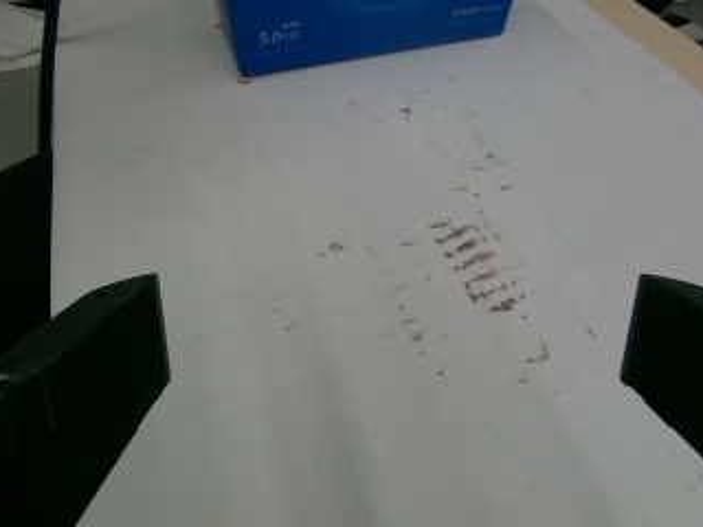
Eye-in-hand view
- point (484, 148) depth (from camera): 34.6 centimetres.
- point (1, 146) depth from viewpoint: 130.0 centimetres.
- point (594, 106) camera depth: 37.7 centimetres.
